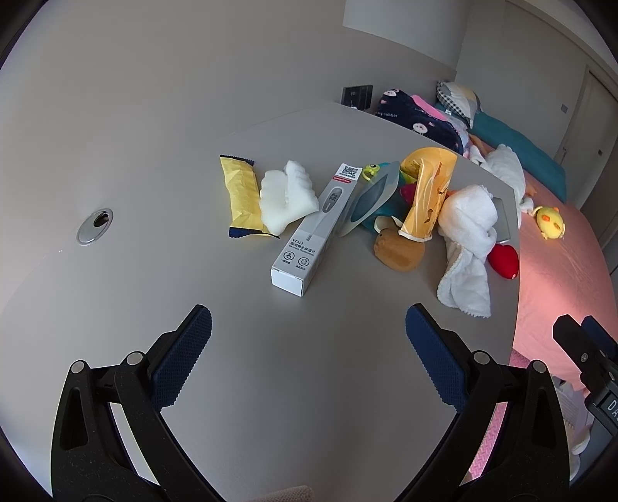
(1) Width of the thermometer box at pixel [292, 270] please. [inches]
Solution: 1.2 inches.
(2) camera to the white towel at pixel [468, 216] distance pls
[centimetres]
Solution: 17.5 centimetres.
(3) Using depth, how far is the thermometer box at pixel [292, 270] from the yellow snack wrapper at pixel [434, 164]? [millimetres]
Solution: 139 millimetres.
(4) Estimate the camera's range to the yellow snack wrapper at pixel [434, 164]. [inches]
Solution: 6.4 inches.
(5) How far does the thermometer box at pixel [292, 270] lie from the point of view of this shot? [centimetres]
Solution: 17.2 centimetres.
